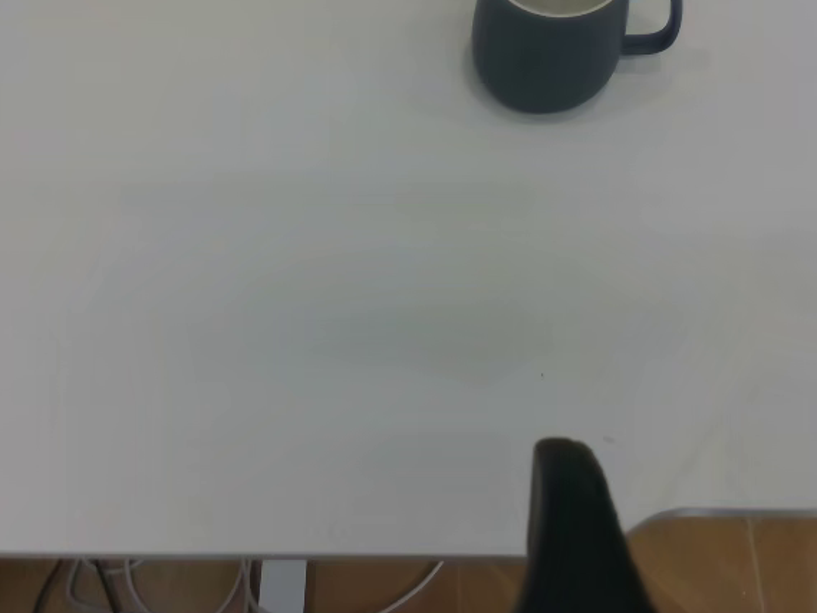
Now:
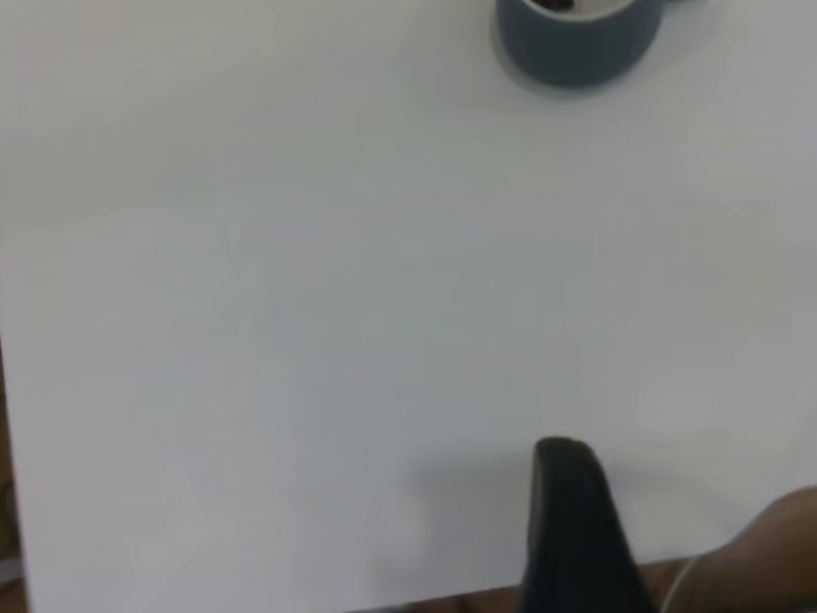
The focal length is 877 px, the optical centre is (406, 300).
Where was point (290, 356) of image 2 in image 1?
[207, 295]
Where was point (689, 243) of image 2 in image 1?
[617, 258]
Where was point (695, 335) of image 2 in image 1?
[611, 339]
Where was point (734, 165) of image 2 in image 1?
[667, 201]
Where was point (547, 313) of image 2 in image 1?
[472, 297]
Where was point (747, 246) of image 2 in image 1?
[670, 270]
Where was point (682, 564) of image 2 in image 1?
hidden
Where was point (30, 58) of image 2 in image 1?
out of view
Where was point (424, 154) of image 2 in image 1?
[382, 142]
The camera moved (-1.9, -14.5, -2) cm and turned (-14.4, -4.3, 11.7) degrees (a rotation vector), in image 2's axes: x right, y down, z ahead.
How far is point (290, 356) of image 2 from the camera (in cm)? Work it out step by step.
Match in image 1: (207, 295)
Lens distortion: small
Without the rotation = (207, 295) rotated by (14.4, 4.3, -11.7) degrees = (251, 108)
Parallax in y = 108 - 356 = -248 px
Pixels from centre = 108 - 300 = -192 px
Depth = (focal length × move down - pixels from centre × move ahead) / parallax = (877 × (-14.5) - (-192) × (-2)) / (-248) = (-12716.5 - 384) / (-248) = -13100.5 / (-248) = 52.8 cm
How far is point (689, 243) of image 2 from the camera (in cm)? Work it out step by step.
Match in image 1: (617, 258)
Lens distortion: small
Without the rotation = (617, 258) rotated by (14.4, 4.3, -11.7) degrees = (663, -26)
Parallax in y = -26 - 243 = -269 px
Pixels from centre = -26 - 300 = -326 px
Depth = (focal length × move down - pixels from centre × move ahead) / parallax = (877 × (-14.5) - (-326) × (-2)) / (-269) = (-12716.5 - 652) / (-269) = -13368.5 / (-269) = 49.7 cm
